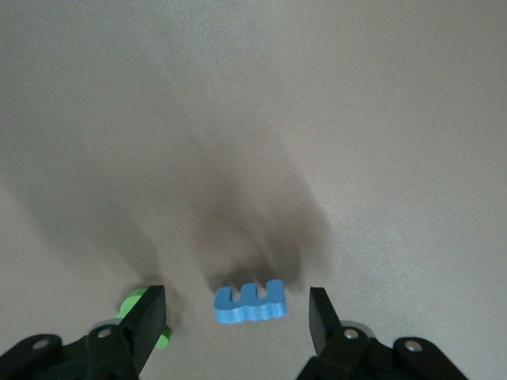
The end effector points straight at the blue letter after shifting 7 mm right and 12 mm up.
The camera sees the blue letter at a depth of 147 mm.
